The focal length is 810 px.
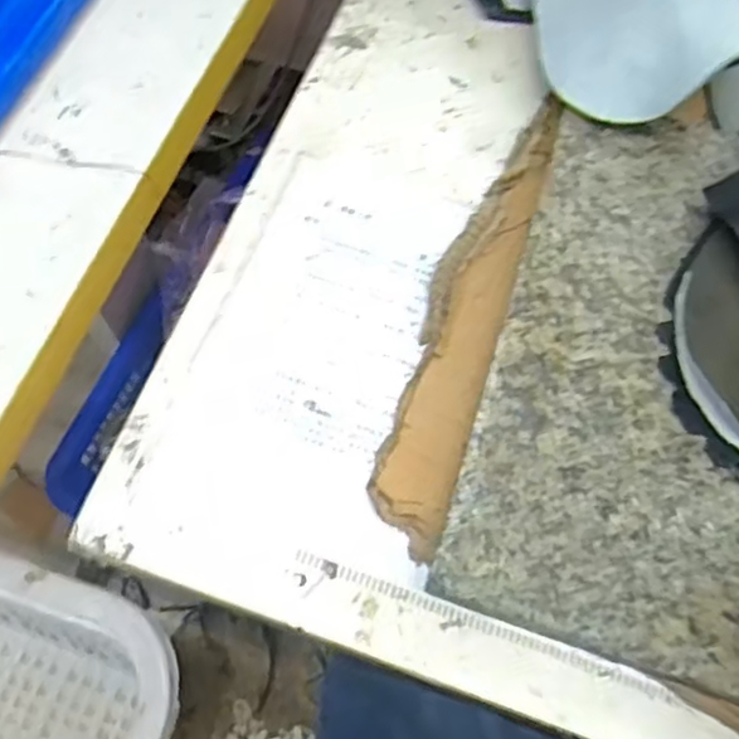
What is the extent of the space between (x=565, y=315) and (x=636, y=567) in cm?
12.6

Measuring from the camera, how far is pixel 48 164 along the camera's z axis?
18.68 inches

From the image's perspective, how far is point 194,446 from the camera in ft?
1.347

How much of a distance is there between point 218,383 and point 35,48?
0.249 meters

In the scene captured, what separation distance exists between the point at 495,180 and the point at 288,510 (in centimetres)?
22.3

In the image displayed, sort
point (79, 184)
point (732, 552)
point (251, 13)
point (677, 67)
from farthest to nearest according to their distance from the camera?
point (251, 13), point (79, 184), point (677, 67), point (732, 552)

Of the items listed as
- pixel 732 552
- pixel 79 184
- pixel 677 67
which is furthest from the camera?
pixel 79 184

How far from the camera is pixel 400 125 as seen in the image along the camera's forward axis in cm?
48.9

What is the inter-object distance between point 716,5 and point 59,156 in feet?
1.267

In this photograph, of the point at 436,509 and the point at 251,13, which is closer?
the point at 436,509

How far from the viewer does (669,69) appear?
427 mm

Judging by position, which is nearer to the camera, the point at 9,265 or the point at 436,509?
the point at 436,509

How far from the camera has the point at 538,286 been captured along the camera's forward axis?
421 mm

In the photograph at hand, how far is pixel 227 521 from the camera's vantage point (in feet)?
1.312

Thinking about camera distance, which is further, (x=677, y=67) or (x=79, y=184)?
(x=79, y=184)

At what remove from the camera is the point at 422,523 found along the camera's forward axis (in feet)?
1.291

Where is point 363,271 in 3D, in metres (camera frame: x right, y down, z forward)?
(-0.003, -0.055, 0.451)

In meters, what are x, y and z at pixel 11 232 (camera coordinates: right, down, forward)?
(-0.201, -0.078, 0.455)

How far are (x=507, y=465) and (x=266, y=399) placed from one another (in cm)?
12.7

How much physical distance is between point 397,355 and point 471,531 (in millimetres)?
103

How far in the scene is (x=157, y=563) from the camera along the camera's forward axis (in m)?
0.392

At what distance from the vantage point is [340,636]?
0.382 meters

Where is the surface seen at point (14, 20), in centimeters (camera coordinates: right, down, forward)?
(-21.5, -21.1, 47.7)
